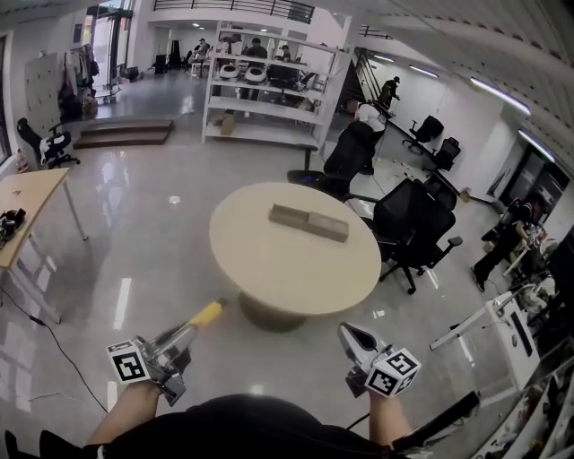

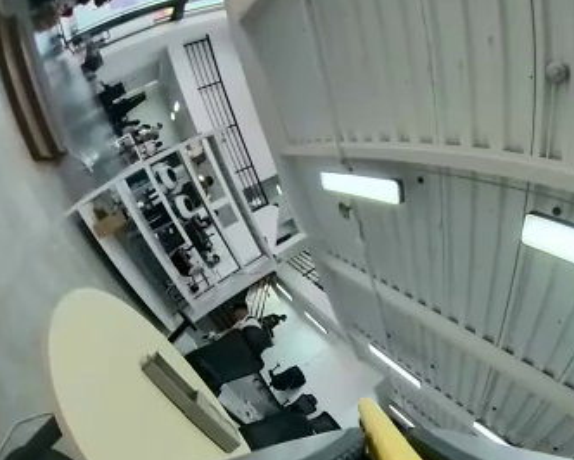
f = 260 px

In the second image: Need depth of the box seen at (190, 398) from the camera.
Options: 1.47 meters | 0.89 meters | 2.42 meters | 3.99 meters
0.89 meters
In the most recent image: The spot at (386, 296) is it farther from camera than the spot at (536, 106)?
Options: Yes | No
Yes
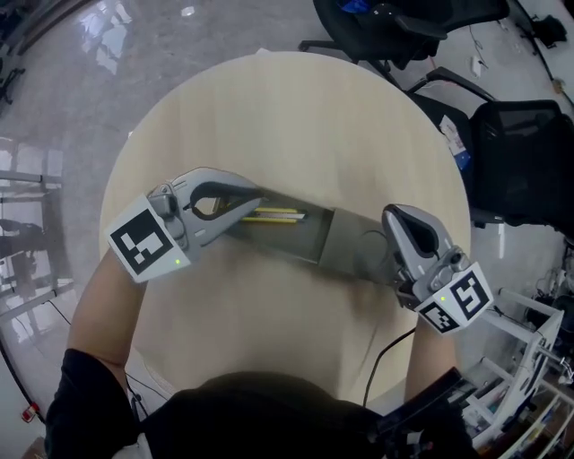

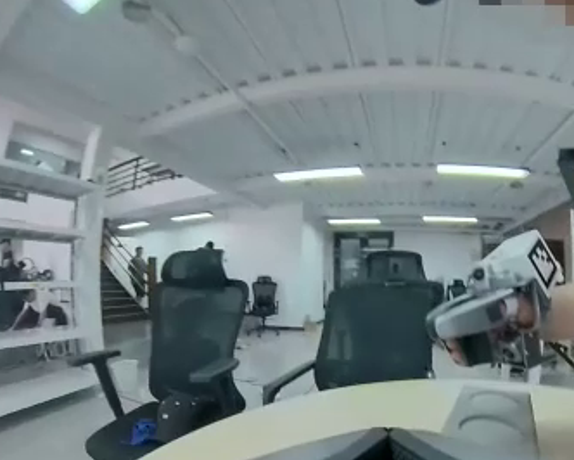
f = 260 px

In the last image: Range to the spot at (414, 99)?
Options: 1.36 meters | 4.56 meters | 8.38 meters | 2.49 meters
2.49 meters
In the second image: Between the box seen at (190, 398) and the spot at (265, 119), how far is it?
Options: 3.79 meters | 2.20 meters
3.79 meters
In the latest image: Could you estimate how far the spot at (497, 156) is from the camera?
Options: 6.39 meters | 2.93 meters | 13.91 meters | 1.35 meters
2.93 meters
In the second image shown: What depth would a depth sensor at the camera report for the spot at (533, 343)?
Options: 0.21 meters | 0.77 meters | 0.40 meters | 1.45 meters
1.45 meters
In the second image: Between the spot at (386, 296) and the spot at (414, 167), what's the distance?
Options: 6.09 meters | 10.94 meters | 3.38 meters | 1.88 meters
1.88 meters
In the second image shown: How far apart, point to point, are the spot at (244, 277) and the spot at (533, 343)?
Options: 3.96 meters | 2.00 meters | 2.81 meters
3.96 meters
